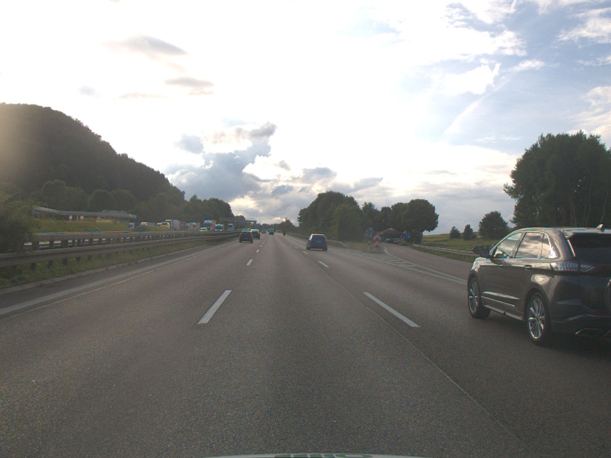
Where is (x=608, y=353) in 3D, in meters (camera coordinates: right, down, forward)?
(4.00, 1.58, 8.26)

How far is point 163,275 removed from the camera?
2041 cm

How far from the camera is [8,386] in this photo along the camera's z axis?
5.94m

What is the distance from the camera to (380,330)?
9765mm

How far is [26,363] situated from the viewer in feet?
22.9

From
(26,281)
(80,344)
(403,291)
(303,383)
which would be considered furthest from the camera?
(403,291)

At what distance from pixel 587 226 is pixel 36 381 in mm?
7224

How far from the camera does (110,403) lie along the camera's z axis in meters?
5.51

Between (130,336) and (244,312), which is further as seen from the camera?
(244,312)

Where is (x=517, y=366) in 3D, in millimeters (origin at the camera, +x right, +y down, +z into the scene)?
(2478, 1530, 7282)

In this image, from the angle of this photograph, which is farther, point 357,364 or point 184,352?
point 184,352

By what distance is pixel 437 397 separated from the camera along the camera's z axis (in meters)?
5.84

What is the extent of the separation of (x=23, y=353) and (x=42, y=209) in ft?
32.7

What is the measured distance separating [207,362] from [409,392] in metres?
2.46

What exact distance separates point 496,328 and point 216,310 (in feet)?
16.9

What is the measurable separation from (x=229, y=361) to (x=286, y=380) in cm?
112

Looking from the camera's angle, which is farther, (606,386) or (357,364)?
(357,364)

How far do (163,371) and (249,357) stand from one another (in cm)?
118

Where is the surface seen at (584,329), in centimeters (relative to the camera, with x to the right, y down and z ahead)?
(344, 118, 768)

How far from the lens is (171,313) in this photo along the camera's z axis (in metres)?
11.3

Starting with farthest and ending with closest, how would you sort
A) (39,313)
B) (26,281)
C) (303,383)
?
(26,281), (39,313), (303,383)

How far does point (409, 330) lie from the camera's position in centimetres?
989

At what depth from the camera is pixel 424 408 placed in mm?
5479
